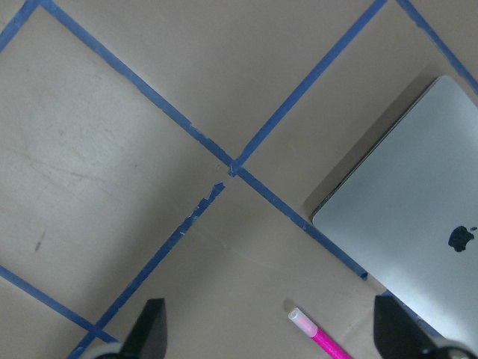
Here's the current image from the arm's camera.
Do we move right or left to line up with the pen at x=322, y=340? right
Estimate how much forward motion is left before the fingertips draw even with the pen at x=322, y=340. approximately 230mm
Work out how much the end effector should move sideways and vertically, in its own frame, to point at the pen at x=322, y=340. right: 81mm; down: 157mm
